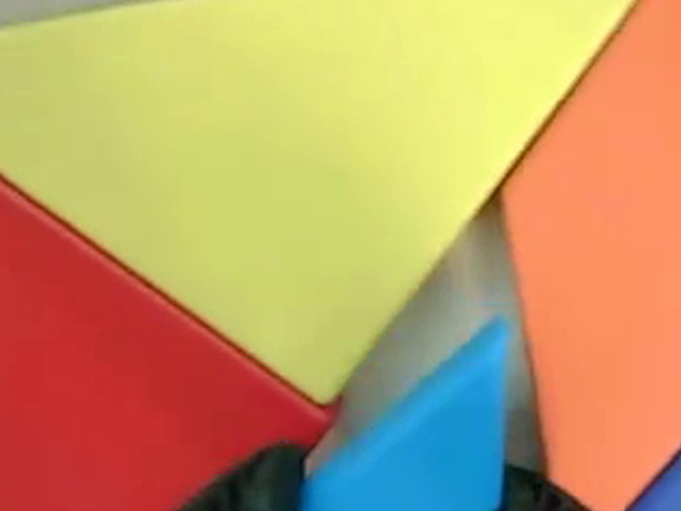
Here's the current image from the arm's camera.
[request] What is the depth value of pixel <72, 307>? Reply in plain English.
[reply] It's 11.9 cm away.
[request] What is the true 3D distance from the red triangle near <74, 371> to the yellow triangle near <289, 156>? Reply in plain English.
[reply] Somewhere around 3.8 cm.
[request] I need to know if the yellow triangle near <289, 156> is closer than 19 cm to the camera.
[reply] yep
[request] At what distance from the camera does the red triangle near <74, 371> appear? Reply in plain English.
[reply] Around 12.1 cm.
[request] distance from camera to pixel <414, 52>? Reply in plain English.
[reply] It's about 10.4 cm away.
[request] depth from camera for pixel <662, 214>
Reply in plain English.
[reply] Maybe 10.3 cm.
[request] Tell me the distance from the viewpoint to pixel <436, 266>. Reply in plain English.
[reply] 11.7 cm from the camera.
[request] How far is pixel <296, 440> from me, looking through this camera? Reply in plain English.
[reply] I'd say 11.7 cm.
